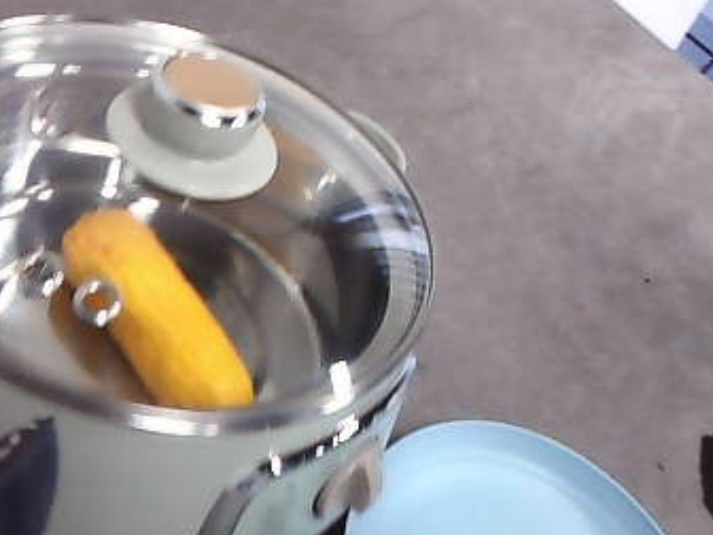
When the lid at (26, 124) and the corn are compared by distance to the fingertips, the closer is the corn.
